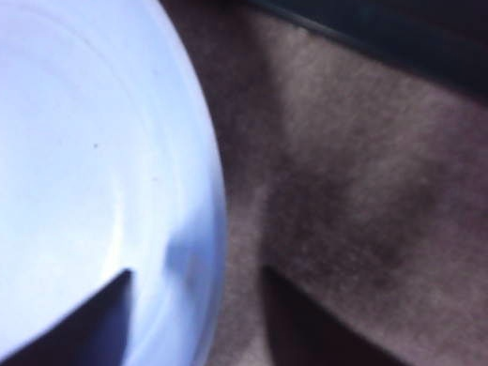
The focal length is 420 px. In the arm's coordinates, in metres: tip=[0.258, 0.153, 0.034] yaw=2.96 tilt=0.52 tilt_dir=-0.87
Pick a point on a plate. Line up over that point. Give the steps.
Plate: pixel (54, 165)
Going straight down, the gripper lands at: (203, 277)
Gap right in the picture: about -0.054 m
Gap up in the picture: about 0.033 m
Picture right, in the arm's axes = (cos(yaw), sin(yaw)) = (cos(2.96), sin(2.96)) = (-0.984, 0.181)
Picture up, in the arm's axes = (-sin(yaw), cos(yaw)) = (-0.181, -0.984)
Move = gap right * picture right + gap up * picture up = -0.054 * (-0.984, 0.181) + 0.033 * (-0.181, -0.984) = (0.047, -0.042) m
Target = tip + move = (0.258, 0.153) + (0.047, -0.042) = (0.305, 0.111) m
Distance to move = sqrt(0.047^2 + (-0.042)^2) = 0.063 m
Lined up before moving (within 0.02 m)? 0.063 >= 0.02, so no
